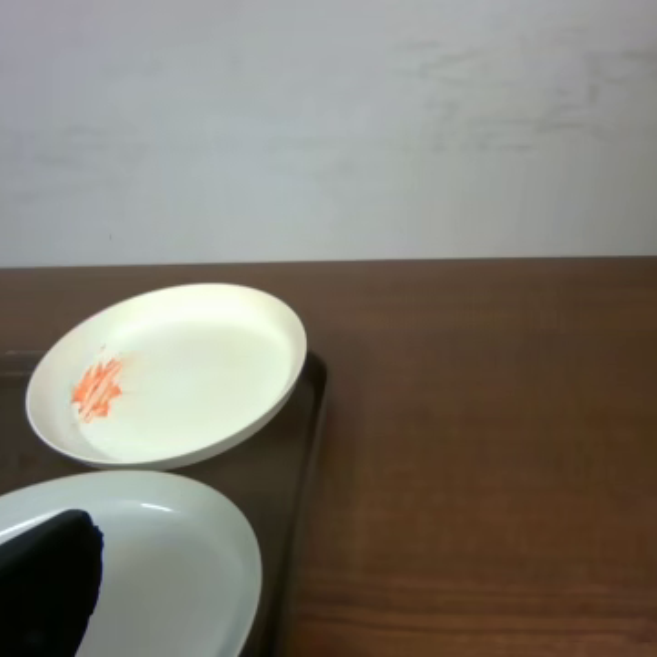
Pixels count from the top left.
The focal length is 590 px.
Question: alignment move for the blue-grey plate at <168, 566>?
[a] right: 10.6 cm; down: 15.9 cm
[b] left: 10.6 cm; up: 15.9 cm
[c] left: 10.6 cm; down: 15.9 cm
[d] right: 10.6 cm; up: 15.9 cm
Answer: c

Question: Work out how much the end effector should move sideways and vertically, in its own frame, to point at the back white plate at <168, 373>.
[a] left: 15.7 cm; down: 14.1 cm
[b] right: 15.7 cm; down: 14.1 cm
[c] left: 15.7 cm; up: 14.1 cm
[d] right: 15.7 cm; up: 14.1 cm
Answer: a

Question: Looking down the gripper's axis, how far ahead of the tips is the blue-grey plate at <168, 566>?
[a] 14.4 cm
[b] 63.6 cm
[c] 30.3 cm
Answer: a

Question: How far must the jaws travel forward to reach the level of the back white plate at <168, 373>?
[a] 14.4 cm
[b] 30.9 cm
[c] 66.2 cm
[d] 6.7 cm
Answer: b

